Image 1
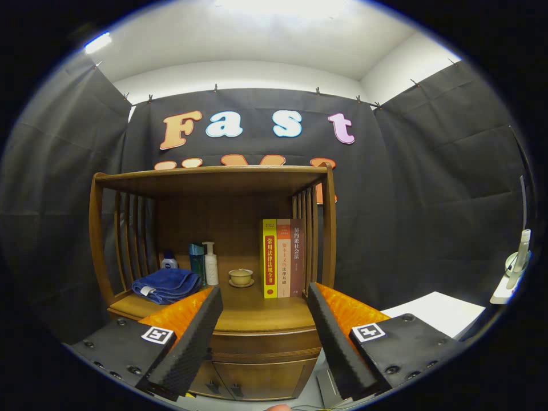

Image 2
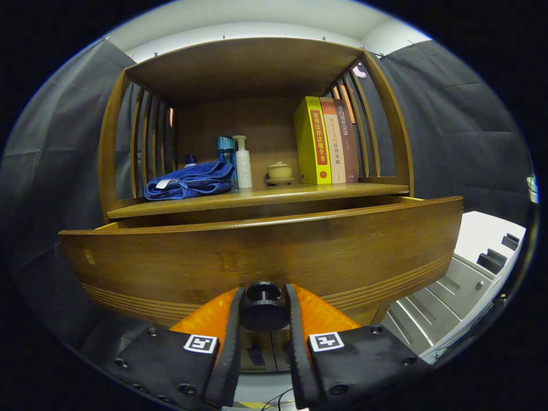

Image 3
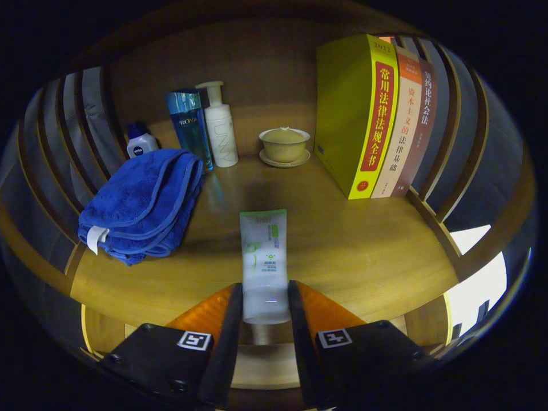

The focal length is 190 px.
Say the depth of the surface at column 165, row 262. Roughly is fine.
Around 176 mm
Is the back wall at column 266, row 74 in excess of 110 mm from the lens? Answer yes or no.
Yes
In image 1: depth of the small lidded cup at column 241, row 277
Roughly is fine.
Around 582 mm
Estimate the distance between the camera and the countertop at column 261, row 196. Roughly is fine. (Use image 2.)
Around 264 mm
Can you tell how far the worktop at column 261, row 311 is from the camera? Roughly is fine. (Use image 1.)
Around 410 mm
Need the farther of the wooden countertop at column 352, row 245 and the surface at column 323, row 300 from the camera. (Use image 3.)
The wooden countertop at column 352, row 245
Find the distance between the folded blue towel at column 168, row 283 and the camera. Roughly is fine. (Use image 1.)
Around 426 mm
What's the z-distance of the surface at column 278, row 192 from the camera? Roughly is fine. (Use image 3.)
Around 275 mm
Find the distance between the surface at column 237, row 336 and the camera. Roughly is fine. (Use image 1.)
Around 294 mm
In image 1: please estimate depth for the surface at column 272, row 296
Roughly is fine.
Around 501 mm
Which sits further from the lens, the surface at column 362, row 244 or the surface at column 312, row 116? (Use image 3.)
The surface at column 312, row 116
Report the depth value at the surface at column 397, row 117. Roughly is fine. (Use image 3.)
Around 160 mm
